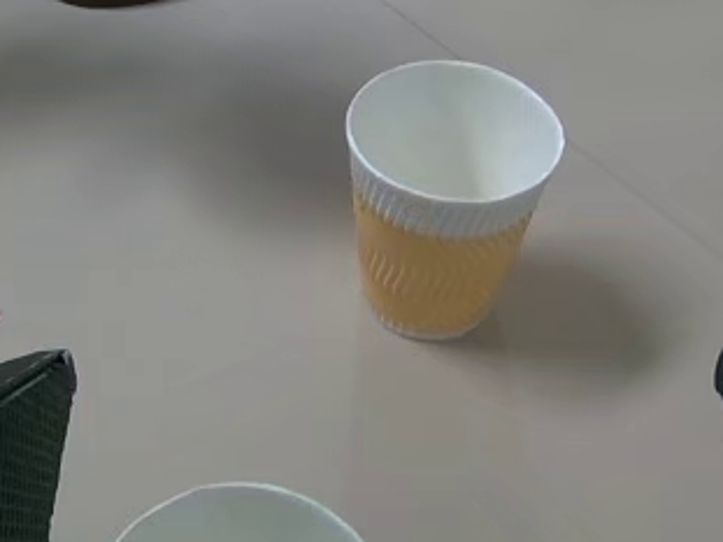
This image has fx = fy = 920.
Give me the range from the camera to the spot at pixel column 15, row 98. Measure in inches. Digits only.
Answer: 16.9
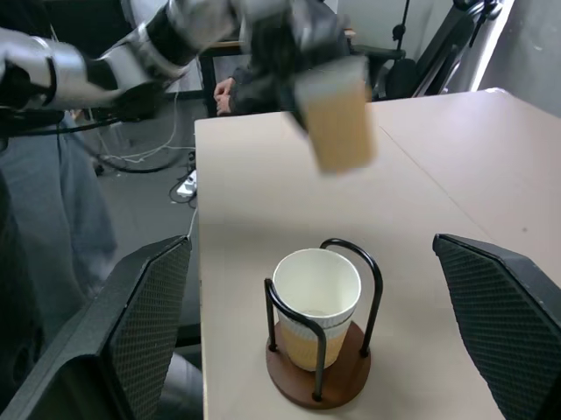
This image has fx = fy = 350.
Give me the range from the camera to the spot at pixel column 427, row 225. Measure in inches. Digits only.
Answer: 18.6
